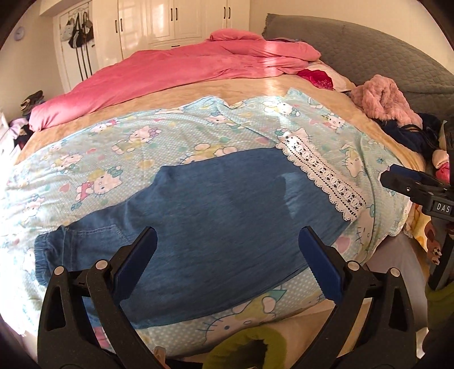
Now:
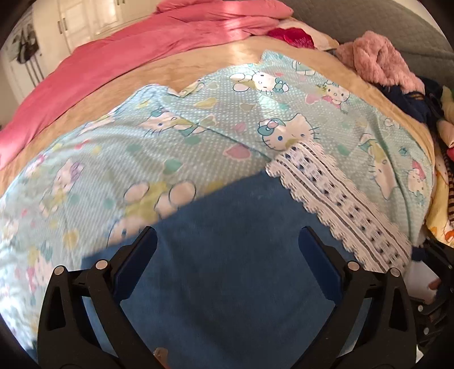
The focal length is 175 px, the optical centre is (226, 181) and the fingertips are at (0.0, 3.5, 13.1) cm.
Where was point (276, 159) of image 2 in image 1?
[282, 142]
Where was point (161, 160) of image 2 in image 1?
[218, 136]
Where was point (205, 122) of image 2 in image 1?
[245, 124]
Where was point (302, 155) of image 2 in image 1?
[295, 141]
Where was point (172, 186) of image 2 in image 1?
[224, 147]
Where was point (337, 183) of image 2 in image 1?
[314, 156]
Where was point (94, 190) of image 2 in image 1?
[171, 142]
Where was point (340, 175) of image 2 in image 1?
[317, 154]
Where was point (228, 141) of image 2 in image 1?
[257, 135]
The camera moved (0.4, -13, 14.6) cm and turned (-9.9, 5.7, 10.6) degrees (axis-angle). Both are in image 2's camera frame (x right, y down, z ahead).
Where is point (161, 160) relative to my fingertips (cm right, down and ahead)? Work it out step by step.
Same point in image 1: (218, 136)
Lens distortion: small
Without the rotation = (218, 136) rotated by (9.9, -5.7, -10.6) degrees = (188, 105)
Parallax in y = 105 - 160 = -55 px
Pixels from centre = 105 - 181 = -76 px
Depth = (focal length * move down - pixels from centre * move ahead) / parallax = (175 * (-13) - (-76) * 14.6) / (-55) = (-2275 - (-1109.6)) / (-55) = -1165.4 / (-55) = 21.2 cm
Right of the camera ~ -8.3 cm
Down from the camera ~ -2.6 cm
From the fingertips = (right, down, depth) - fingertips = (-8.3, -2.6, 21.2) - (0.0, 3.5, 13.1) = (-8.3, -6.1, 8.1) cm
Between the fingers? no
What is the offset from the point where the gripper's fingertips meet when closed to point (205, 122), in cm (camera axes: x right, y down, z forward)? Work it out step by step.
Same point in image 1: (245, 124)
Lens distortion: small
Without the rotation = (245, 124) rotated by (9.9, -5.7, -10.6) degrees = (214, 87)
Parallax in y = 87 - 122 = -35 px
Pixels from centre = 87 - 181 = -94 px
Depth = (focal length * move down - pixels from centre * move ahead) / parallax = (175 * (-13) - (-94) * 14.6) / (-35) = (-2275 - (-1372.4)) / (-35) = -902.6 / (-35) = 25.8 cm
Right of the camera ~ -3.4 cm
Down from the camera ~ -9.0 cm
From the fingertips = (right, down, depth) - fingertips = (-3.4, -9.0, 25.8) - (0.0, 3.5, 13.1) = (-3.4, -12.5, 12.7) cm
Between the fingers? no
